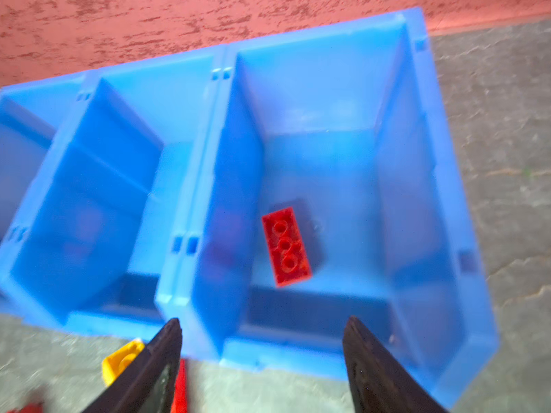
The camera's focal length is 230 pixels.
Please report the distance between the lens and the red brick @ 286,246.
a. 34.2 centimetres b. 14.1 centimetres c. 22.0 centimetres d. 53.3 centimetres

c. 22.0 centimetres

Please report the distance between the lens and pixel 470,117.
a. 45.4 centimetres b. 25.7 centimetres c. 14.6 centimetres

b. 25.7 centimetres

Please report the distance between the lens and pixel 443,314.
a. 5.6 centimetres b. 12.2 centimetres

b. 12.2 centimetres

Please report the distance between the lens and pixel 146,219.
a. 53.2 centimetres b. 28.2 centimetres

b. 28.2 centimetres

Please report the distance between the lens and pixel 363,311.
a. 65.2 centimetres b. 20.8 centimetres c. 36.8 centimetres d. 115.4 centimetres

b. 20.8 centimetres

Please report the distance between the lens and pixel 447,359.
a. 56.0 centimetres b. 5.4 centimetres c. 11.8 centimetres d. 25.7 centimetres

c. 11.8 centimetres

